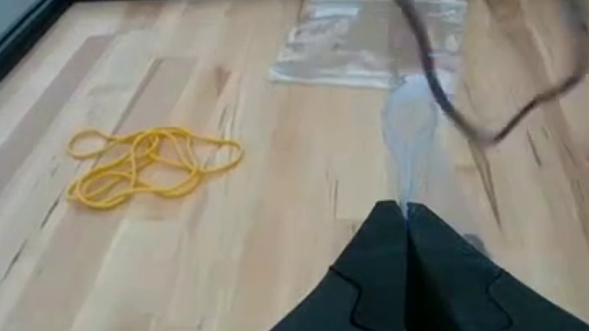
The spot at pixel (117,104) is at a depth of 46.9 cm.
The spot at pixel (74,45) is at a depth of 55.3 cm.
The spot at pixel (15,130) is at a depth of 46.0 cm.
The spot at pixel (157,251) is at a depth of 34.7 cm.
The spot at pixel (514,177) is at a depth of 34.7 cm.
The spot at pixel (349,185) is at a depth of 36.4 cm.
